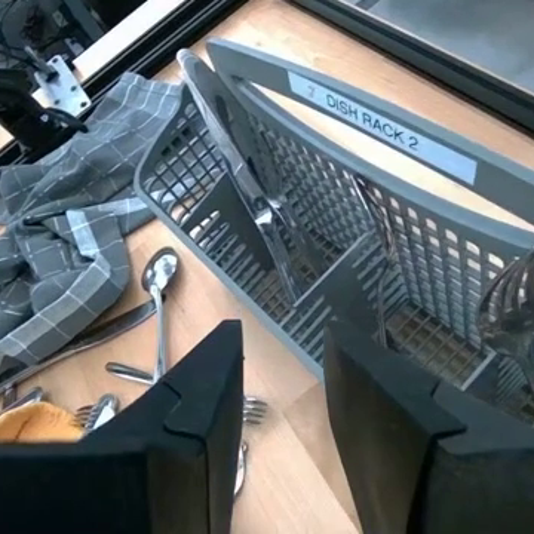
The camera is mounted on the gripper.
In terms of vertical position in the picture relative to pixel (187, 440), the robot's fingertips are further up.
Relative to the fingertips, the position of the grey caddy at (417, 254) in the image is higher.
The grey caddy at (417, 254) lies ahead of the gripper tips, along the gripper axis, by 14.9 cm.
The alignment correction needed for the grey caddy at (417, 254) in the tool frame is 8.5 cm right and 3.1 cm down.
